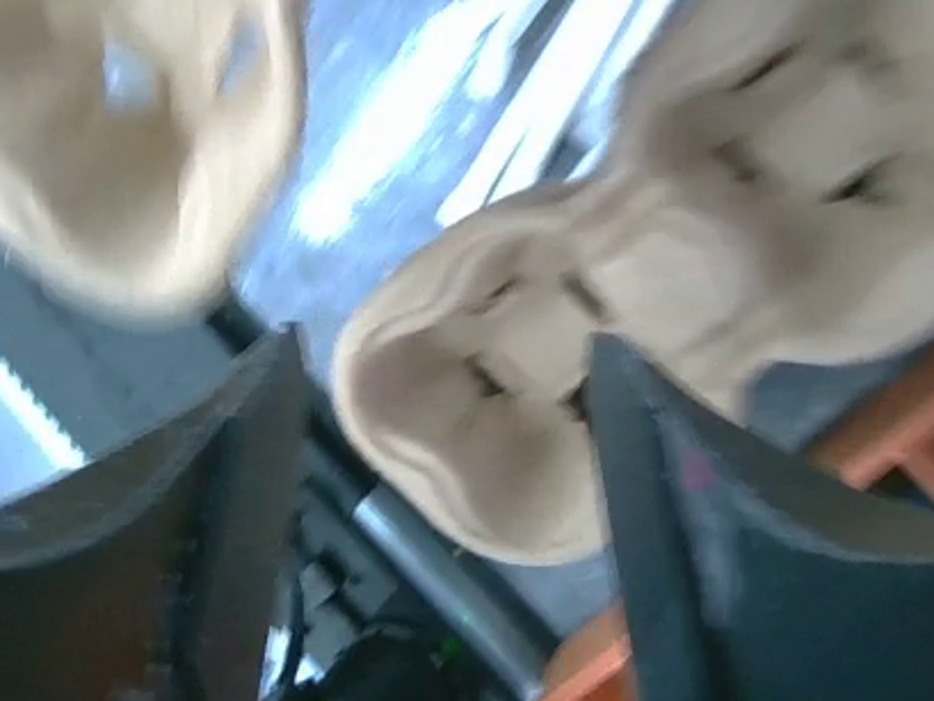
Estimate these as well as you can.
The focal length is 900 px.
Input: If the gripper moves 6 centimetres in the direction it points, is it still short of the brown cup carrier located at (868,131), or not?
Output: Yes
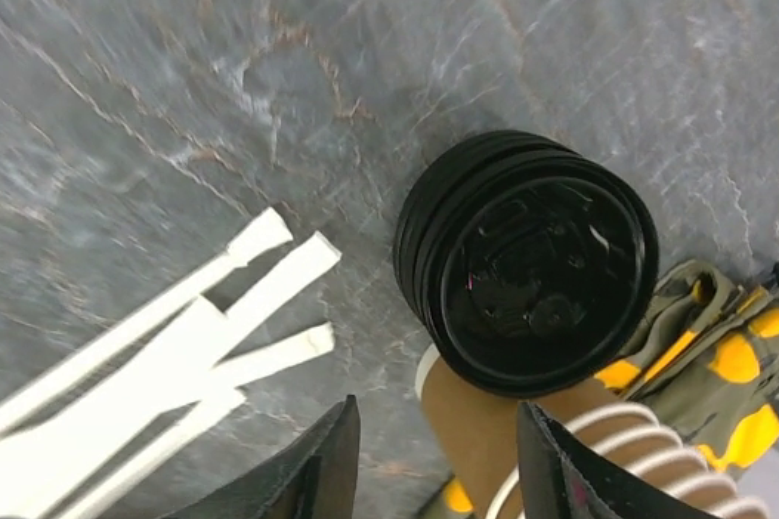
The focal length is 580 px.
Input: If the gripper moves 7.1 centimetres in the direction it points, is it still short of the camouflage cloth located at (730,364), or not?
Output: Yes
